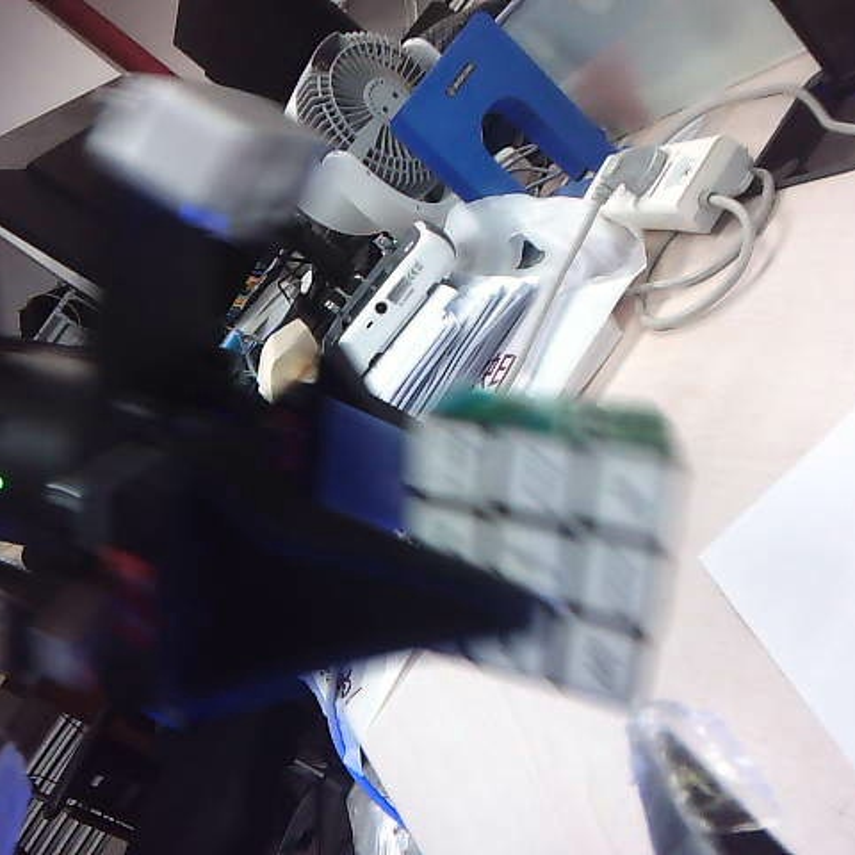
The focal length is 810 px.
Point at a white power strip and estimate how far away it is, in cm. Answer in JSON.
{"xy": [704, 168], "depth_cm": 52.7}
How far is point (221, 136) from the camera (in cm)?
16.1
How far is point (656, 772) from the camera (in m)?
0.089
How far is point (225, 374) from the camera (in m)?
0.227
